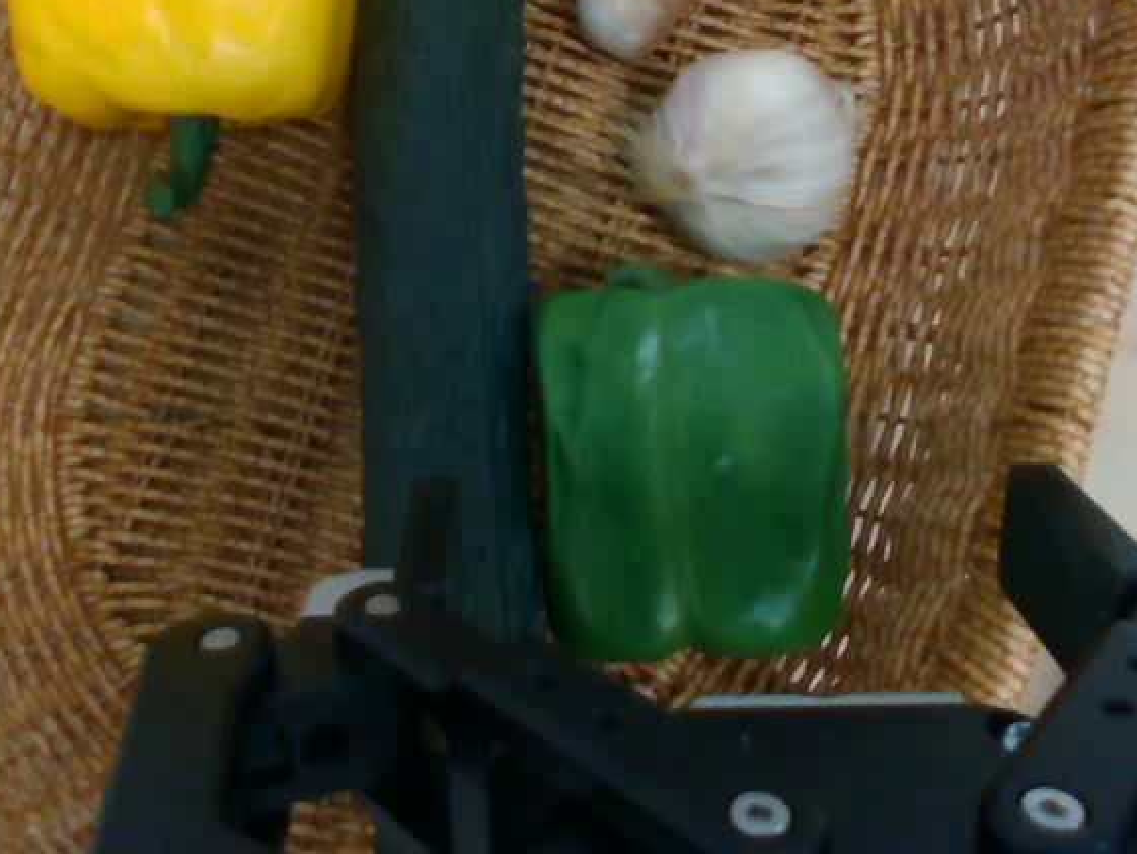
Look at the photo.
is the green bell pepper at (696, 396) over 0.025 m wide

Yes

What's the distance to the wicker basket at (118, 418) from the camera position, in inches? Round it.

12 in

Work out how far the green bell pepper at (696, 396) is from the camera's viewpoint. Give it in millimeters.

235 mm

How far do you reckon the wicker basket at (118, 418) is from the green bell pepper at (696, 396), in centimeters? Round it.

15 cm

